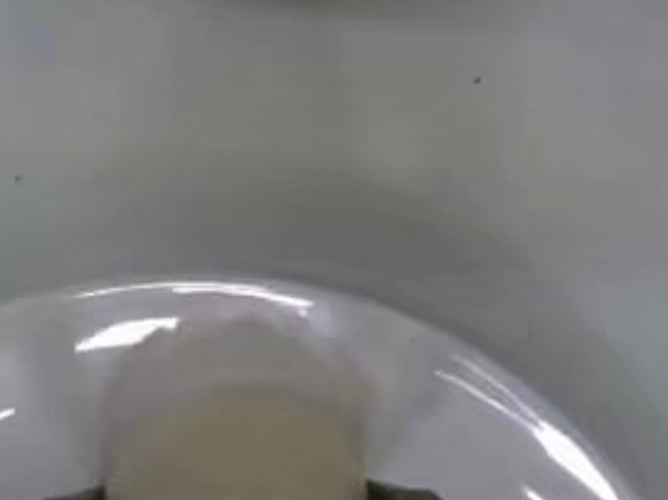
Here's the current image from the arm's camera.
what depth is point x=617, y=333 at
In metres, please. 0.29 m or so.
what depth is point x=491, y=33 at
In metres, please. 0.30 m or so.
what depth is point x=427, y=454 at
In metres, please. 0.25 m or so.
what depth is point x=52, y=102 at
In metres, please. 0.26 m or so.
